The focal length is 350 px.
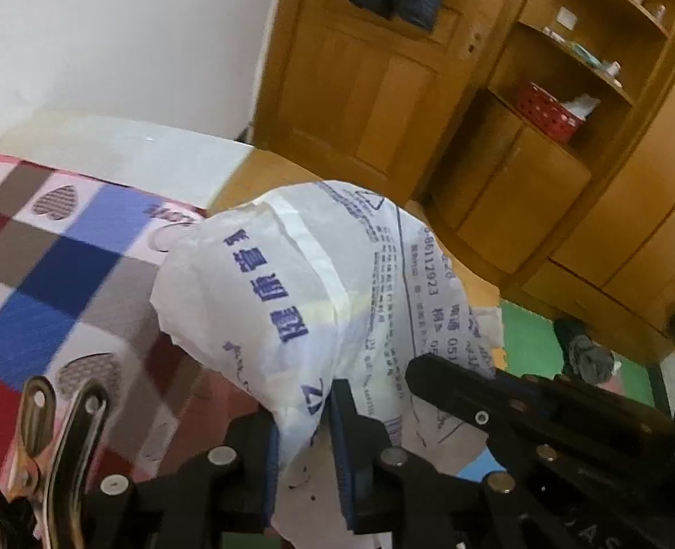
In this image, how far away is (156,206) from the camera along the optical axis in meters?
0.301

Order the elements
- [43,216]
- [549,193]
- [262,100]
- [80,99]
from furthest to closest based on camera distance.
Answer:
[262,100] → [549,193] → [80,99] → [43,216]

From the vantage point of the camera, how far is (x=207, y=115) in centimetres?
114.1

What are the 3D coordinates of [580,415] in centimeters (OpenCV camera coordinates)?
(10.8, 5.8, 11.7)

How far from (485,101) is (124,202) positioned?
151.1 cm

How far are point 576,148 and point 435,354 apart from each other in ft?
4.956

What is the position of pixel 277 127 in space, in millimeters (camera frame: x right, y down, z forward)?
(-292, -758, 1681)

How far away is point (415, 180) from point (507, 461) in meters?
1.538

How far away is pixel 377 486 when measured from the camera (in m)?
0.071

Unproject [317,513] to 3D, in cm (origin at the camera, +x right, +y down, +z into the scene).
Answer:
(-0.6, 9.7, 11.9)

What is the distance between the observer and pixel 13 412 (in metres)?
0.148

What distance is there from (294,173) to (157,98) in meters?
0.983

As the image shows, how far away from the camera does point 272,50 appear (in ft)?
4.557

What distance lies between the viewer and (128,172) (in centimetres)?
32.6

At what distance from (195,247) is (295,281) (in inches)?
1.55

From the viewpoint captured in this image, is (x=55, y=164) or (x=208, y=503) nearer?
(x=208, y=503)

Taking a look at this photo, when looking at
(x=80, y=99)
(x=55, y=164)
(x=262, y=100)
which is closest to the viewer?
(x=55, y=164)

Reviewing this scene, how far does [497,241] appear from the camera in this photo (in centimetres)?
146.6

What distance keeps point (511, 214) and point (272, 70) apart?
126.5cm

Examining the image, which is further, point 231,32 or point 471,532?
point 231,32

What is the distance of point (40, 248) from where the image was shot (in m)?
0.234

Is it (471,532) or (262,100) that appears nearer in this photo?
(471,532)

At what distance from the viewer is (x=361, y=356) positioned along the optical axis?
139 mm
